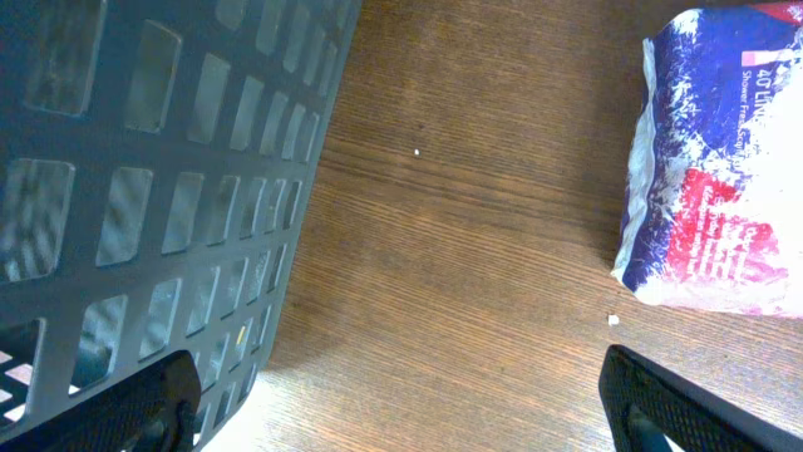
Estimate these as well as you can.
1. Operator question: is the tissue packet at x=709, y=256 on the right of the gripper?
yes
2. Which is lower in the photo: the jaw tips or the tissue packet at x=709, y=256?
the jaw tips
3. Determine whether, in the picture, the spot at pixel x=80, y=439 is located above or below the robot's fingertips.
below
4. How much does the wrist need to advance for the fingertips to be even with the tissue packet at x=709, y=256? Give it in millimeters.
81 millimeters
